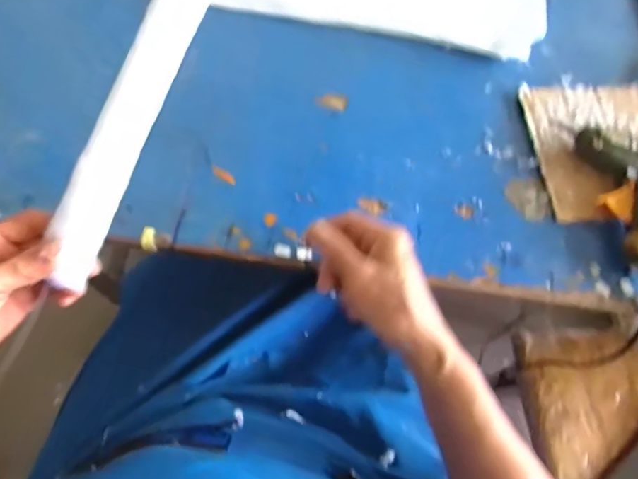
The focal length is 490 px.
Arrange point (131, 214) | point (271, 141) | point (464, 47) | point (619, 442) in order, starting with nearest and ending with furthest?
point (131, 214) → point (271, 141) → point (464, 47) → point (619, 442)

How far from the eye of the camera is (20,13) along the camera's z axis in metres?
0.492

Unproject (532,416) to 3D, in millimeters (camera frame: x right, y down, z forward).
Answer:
(256, 211, 607)

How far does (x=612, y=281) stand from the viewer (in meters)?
0.433

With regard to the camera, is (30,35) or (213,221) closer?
(213,221)

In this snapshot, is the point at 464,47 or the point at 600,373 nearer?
the point at 464,47

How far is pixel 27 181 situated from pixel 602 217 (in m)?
0.516

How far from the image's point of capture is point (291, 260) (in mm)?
420

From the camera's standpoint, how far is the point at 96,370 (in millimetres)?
504

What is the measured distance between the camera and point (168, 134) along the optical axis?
0.447 metres

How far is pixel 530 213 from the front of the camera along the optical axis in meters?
0.452

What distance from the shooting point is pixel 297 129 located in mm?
473

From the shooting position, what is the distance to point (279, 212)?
43.4 centimetres

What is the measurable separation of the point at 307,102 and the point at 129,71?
0.670ft

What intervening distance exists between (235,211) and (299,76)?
0.162m

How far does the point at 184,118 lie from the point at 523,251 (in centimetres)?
33.1

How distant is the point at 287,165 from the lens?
1.499 ft

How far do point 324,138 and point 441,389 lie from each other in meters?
0.254

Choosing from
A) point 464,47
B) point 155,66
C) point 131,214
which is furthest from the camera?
point 464,47

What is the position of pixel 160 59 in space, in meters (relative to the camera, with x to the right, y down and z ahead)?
(-0.107, -0.121, 0.323)

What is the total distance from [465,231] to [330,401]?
19.1 centimetres

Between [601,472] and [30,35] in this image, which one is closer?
[30,35]

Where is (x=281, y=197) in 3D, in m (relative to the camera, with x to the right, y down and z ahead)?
(-0.035, -0.039, 0.441)
